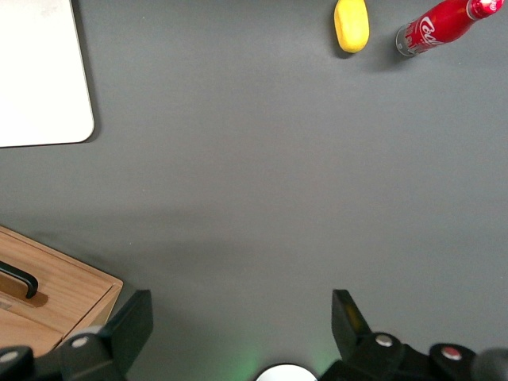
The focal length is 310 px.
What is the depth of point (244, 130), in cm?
53.8
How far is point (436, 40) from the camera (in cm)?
41.1
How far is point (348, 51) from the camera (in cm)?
50.7
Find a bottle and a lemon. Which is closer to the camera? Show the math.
Bottle: pixel (440, 26), depth: about 38.7 cm
Lemon: pixel (351, 24), depth: about 44.9 cm
Comparison: 38.7 < 44.9
Closer to the camera: bottle
